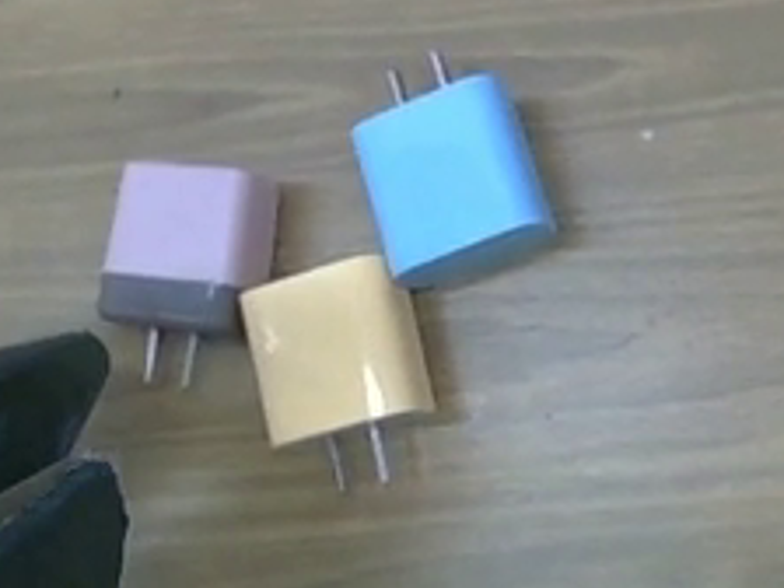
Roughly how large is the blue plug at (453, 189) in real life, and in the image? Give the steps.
Physical size ≈ 4.8 cm
Opposite edges: (421, 94), (481, 273)
Size in the image = √((481 - 421)² + (273 - 94)²) = 189 px
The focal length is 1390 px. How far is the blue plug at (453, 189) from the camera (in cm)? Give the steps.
Distance from the camera = focal length × physical size / size in the image = 1390 × 4.8 / 189 = 35.3 cm
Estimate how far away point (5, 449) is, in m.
0.297
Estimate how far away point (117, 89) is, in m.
0.412
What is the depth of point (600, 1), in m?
0.371
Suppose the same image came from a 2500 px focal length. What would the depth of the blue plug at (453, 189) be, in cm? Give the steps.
Distance from the camera = focal length × physical size / size in the image = 2500 × 4.8 / 189 = 63.5 cm
